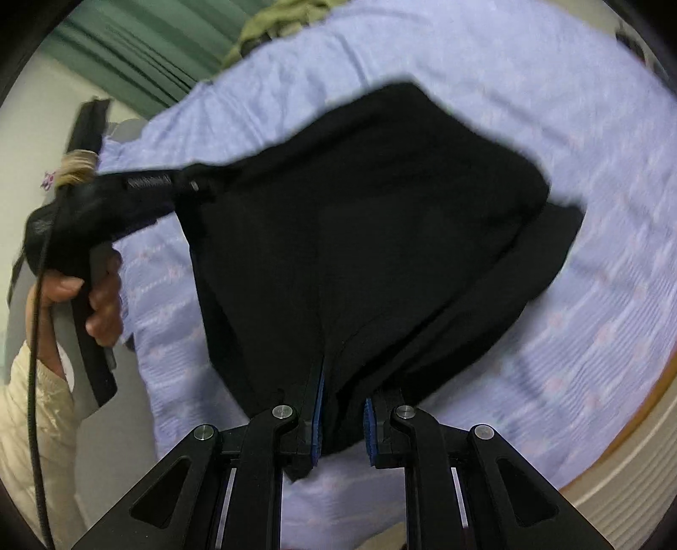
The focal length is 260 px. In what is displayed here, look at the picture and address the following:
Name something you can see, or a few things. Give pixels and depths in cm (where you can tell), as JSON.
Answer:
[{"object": "bed before green curtains", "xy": [140, 46]}, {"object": "pants", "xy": [381, 220], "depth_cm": 17.1}, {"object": "bedspread", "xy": [528, 63]}]

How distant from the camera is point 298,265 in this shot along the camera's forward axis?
18.6 centimetres

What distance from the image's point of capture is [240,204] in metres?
0.223

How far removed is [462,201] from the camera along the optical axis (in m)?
0.158

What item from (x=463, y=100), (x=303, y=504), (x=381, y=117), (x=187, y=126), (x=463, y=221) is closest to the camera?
(x=463, y=221)

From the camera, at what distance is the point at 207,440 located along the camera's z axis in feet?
0.200

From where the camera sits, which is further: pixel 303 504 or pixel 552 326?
pixel 303 504

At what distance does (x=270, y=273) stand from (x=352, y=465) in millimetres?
218

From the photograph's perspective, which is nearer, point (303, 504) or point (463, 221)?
point (463, 221)

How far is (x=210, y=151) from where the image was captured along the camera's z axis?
0.417 metres

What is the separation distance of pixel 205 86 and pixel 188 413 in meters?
1.363

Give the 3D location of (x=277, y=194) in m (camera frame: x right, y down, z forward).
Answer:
(-0.058, -0.086, 0.217)

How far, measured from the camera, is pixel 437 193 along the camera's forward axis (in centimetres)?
16.8

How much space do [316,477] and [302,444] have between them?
24.8 cm

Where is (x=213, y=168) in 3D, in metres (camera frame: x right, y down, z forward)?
(-0.119, -0.113, 0.200)

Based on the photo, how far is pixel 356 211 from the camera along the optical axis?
18.4cm

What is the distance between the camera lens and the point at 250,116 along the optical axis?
0.482m

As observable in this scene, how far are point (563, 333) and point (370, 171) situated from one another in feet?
0.817
